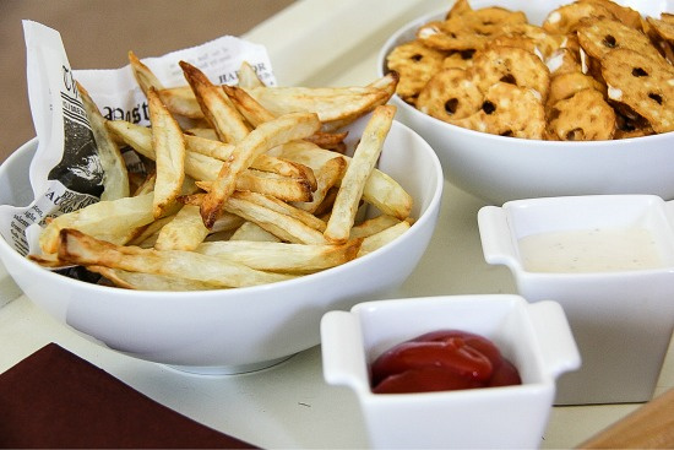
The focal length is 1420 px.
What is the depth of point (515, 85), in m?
0.565
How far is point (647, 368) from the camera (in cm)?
49.3
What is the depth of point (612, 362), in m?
0.490
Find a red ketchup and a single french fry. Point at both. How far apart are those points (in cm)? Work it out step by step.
Red ketchup: pixel (441, 364), depth ≈ 43.5 cm
Single french fry: pixel (299, 99), depth ≈ 55.6 cm
Offset across the image ≈ 10.3 cm
Depth offset = 55.6 - 43.5 = 12.1 cm
Total distance = √(offset across the image² + depth offset²) = √(10.3² + 12.1²) = 15.9 cm
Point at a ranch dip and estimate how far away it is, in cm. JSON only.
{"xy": [590, 250], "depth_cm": 49.1}
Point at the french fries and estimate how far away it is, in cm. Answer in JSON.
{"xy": [235, 188], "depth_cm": 50.3}
